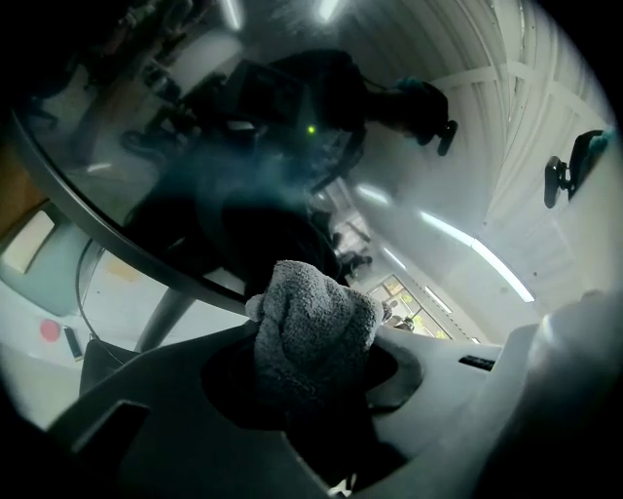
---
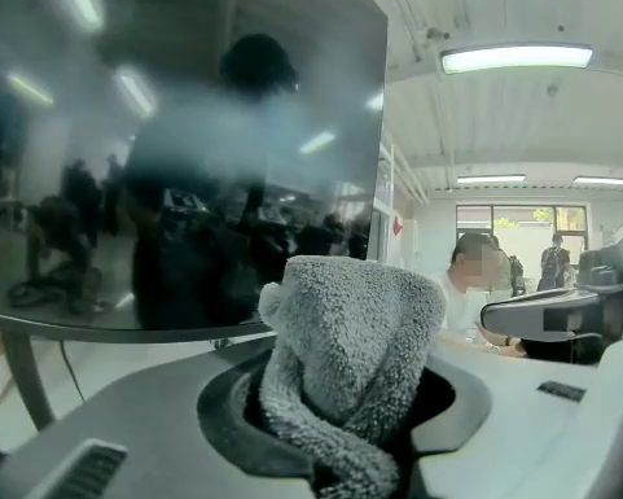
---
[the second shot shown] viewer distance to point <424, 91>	149.1 centimetres.
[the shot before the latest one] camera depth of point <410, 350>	6.0 centimetres.
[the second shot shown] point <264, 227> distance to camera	21.1 centimetres.
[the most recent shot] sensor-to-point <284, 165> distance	21.2 centimetres.
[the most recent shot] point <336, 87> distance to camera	23.3 centimetres.
